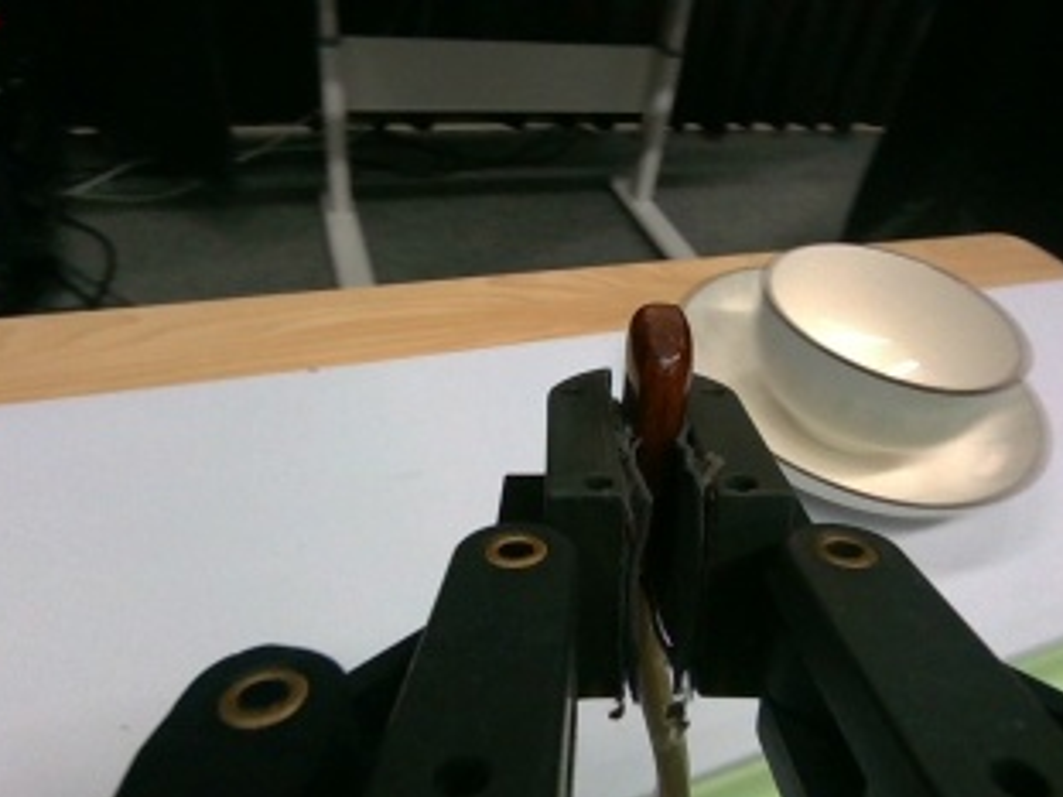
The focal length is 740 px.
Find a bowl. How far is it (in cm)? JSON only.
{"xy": [890, 350], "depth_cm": 36.6}
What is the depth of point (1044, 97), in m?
1.181
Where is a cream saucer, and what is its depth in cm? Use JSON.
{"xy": [948, 477], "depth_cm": 33.1}
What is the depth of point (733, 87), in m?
2.349
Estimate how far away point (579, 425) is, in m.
0.095
